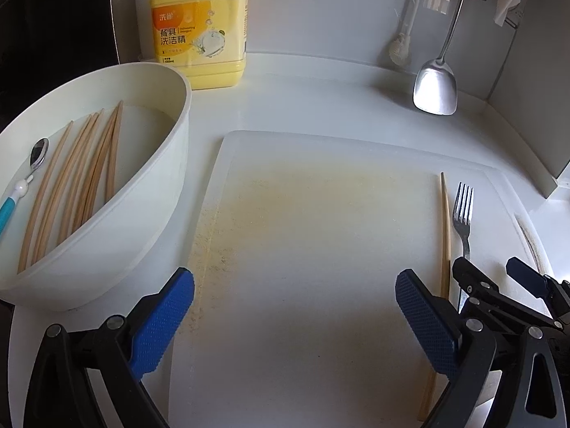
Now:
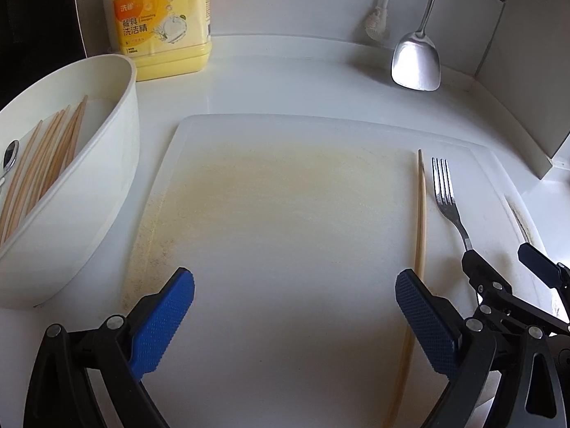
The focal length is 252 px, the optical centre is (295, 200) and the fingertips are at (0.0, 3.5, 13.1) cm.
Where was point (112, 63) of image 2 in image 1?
[154, 72]
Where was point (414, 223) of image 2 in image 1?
[437, 243]
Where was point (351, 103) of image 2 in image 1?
[378, 127]
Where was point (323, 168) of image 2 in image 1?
[360, 188]
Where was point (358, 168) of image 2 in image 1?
[390, 189]
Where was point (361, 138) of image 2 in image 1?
[391, 161]
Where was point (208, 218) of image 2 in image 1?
[263, 230]
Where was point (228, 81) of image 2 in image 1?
[264, 98]
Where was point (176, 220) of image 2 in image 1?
[233, 230]
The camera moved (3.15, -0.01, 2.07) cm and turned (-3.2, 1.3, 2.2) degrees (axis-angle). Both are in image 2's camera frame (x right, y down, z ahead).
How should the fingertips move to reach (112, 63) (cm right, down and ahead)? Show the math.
Same point in image 1: (154, 72)
Lens distortion: too large to triangulate
Depth by eye ~ 18.5 cm
Right of the camera ~ -19.3 cm
Down from the camera ~ -14.4 cm
Offset = (right, down, depth) - fingertips = (-19.3, -14.4, 18.5) - (0.0, 3.5, 13.1) = (-19.3, -17.9, 5.4) cm
Would the fingertips close on that exact spot? no
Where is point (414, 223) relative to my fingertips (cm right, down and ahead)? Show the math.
Same point in image 1: (437, 243)
Lens distortion: too large to triangulate
Depth by eye ~ 17.4 cm
Right of the camera ~ 8.9 cm
Down from the camera ~ 1.8 cm
Offset = (right, down, depth) - fingertips = (8.9, 1.8, 17.4) - (0.0, 3.5, 13.1) = (8.9, -1.7, 4.3) cm
Would the fingertips close on that exact spot? no
